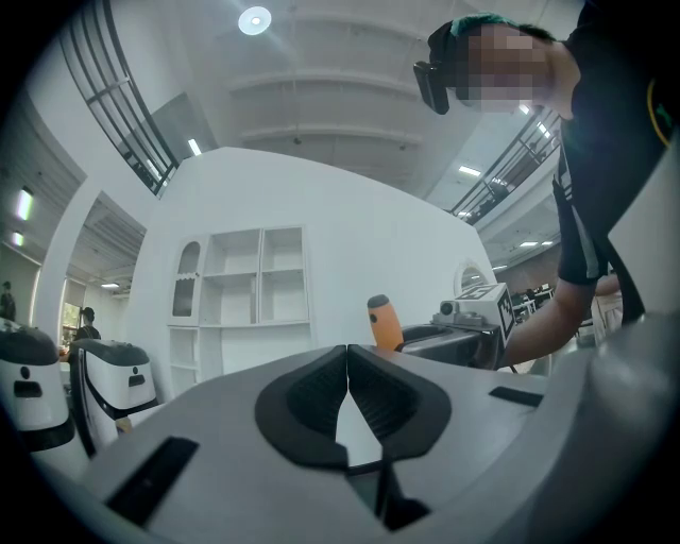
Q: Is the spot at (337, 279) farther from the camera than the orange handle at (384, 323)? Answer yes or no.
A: yes
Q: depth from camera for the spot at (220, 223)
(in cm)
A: 127.7 centimeters
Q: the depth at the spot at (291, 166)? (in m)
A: 1.647 meters
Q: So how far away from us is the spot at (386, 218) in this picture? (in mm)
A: 1527 millimeters
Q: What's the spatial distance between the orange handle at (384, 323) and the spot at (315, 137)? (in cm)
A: 542.9 centimeters
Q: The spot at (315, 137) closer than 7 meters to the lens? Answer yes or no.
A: yes
